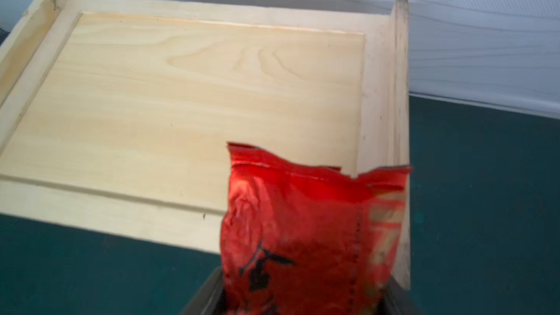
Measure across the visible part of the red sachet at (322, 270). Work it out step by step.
Real size ≈ 4.5 cm
Edges: (221, 257), (389, 279)
Apparent size = √((389 − 221)² + (279 − 257)²) = 169 px
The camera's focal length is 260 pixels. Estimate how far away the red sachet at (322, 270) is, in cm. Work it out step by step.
Distance = focal length × real size ÷ apparent size = 260 × 4.5 ÷ 169 = 6.9 cm
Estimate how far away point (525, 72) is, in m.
0.359
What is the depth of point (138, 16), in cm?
23.4
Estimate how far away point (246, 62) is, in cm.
20.9
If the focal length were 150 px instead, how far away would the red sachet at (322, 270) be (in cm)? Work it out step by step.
Distance = focal length × real size ÷ apparent size = 150 × 4.5 ÷ 169 = 4.0 cm
